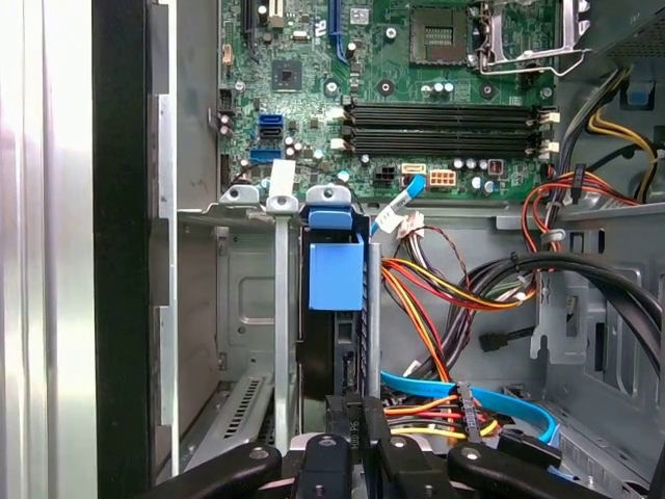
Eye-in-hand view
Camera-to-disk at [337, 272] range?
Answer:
0.162 meters
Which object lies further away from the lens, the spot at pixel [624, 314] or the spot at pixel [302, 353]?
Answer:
The spot at pixel [624, 314]
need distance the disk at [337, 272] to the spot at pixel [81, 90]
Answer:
0.281 meters
